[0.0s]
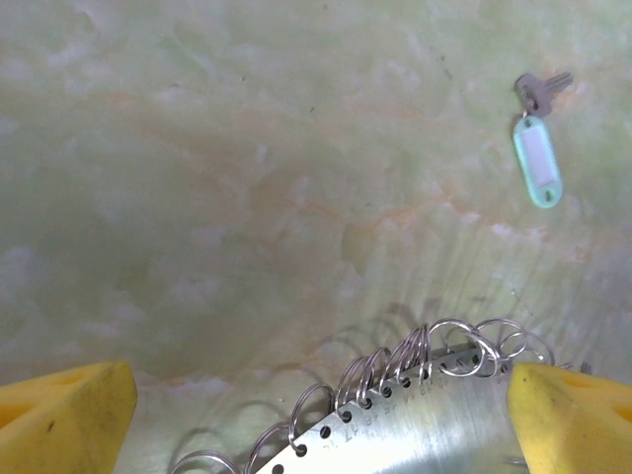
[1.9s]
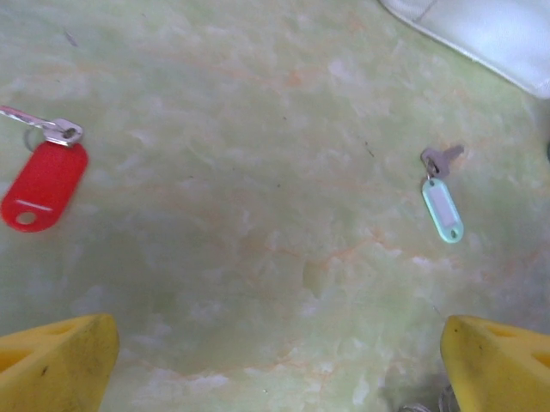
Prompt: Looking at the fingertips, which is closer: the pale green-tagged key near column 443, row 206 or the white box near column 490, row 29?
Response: The pale green-tagged key.

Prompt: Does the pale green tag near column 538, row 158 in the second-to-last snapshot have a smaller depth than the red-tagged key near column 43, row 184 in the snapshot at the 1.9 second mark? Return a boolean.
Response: False

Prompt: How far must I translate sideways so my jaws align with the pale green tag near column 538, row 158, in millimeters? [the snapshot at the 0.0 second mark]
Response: Right: 112 mm.

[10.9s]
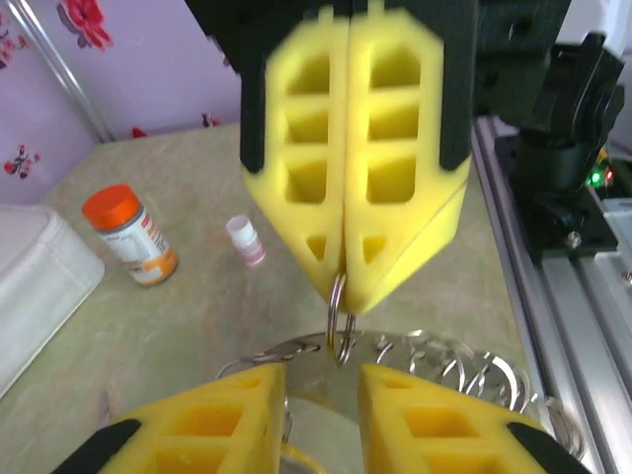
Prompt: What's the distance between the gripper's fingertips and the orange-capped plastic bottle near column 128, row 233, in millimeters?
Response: ~353 mm.

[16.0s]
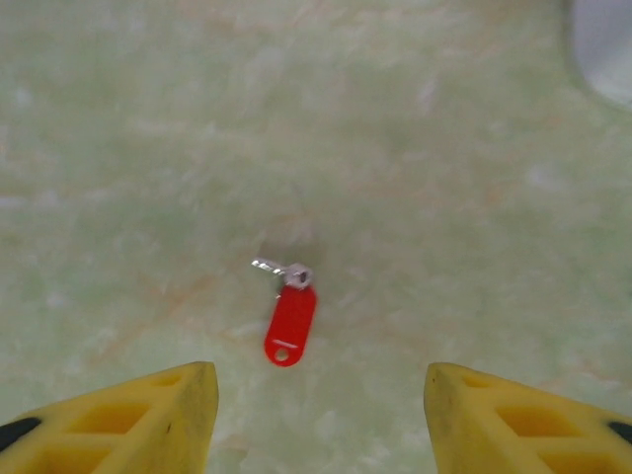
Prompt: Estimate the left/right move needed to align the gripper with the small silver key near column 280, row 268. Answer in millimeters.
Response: Left: 24 mm.

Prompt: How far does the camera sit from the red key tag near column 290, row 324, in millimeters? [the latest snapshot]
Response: ~209 mm.

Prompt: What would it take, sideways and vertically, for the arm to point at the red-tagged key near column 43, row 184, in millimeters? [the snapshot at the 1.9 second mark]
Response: Left: 103 mm, up: 10 mm.

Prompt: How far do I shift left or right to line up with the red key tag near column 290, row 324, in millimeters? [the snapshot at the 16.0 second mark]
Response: Left: 16 mm.

